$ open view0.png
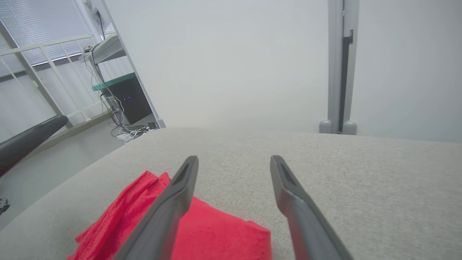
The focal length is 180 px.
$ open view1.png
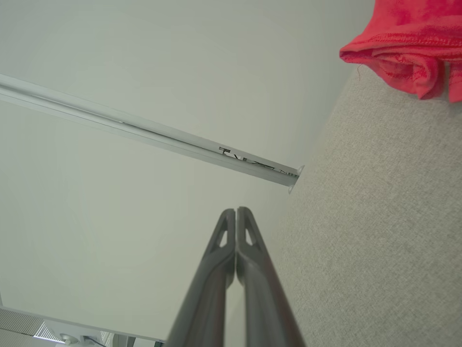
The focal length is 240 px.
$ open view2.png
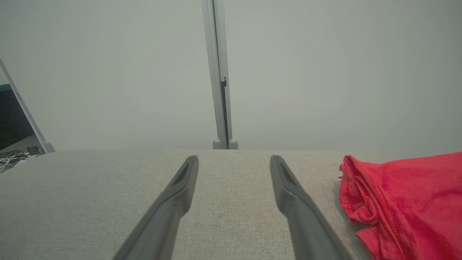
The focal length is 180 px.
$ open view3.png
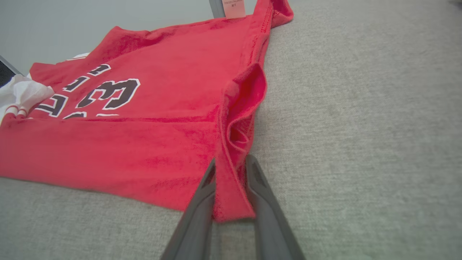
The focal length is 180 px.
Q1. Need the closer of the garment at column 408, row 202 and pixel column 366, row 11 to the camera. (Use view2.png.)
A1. The garment at column 408, row 202 is closest.

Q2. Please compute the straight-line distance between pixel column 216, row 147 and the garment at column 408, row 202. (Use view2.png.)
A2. The distance is about 0.69 m.

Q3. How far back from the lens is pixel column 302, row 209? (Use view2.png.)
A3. Its depth is about 0.07 m.

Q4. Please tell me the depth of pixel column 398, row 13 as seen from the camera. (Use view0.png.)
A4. It's 0.39 m away.

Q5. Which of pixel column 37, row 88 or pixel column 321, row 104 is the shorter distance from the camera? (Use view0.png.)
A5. Closer: pixel column 321, row 104

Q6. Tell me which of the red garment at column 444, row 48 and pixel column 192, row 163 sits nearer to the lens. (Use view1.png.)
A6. It's the red garment at column 444, row 48.

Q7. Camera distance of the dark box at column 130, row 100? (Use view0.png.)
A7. Estimated at 2.09 m.

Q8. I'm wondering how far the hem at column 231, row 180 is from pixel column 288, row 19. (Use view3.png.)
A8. About 0.21 m.

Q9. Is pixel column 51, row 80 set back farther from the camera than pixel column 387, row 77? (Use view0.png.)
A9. Yes

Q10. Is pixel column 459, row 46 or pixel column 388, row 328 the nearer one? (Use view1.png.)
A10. It looks like pixel column 459, row 46 is nearer.

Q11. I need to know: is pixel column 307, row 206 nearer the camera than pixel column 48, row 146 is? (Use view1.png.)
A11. Yes

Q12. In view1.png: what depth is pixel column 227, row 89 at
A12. Roughly 0.69 m.

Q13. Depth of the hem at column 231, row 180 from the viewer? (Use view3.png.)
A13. It's roughly 0.08 m from the lens.

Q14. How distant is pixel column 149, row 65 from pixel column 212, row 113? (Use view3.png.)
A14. Roughly 0.13 m in a straight line.

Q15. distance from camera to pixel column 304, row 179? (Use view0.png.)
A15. Depth: 0.24 m.

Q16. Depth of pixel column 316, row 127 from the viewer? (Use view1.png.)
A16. Depth: 0.73 m.

